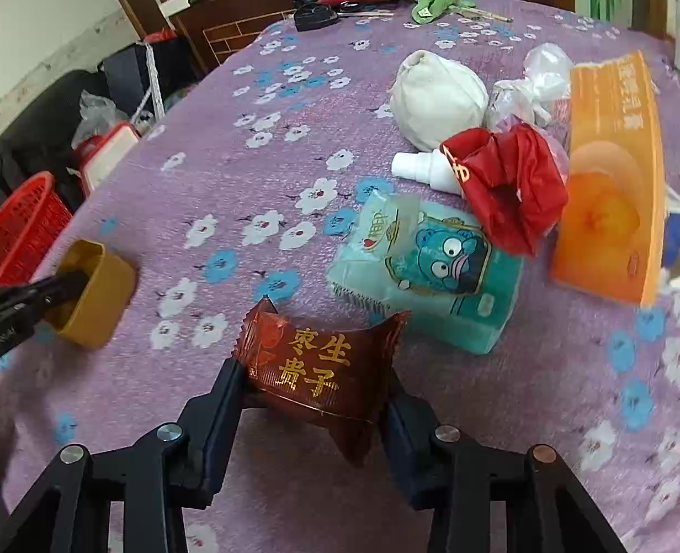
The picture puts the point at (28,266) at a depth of 23 centimeters.
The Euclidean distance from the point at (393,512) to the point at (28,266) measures 37 centimeters.
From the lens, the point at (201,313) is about 17 centimeters away.
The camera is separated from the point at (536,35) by 30 centimeters.
